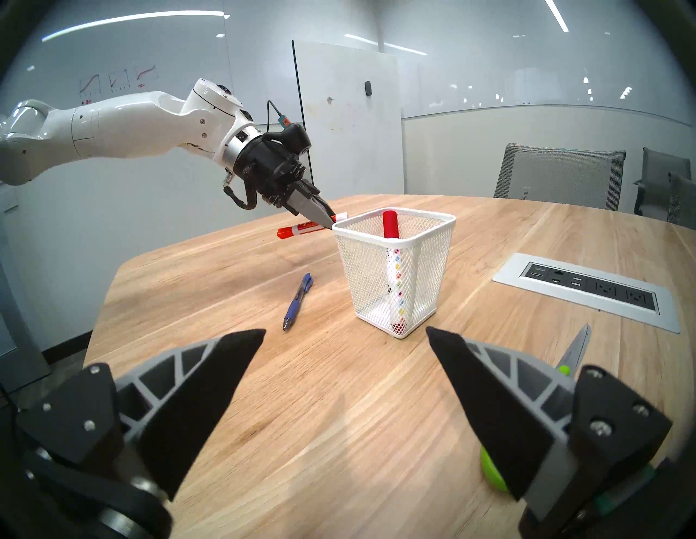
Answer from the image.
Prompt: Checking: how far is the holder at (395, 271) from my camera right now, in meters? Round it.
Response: about 0.22 meters

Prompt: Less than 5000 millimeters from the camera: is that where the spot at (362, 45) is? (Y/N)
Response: Y

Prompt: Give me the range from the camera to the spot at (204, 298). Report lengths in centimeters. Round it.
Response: about 39 centimeters

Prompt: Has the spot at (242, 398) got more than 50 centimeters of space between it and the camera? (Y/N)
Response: N

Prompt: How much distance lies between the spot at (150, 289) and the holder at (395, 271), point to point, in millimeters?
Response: about 454 millimeters

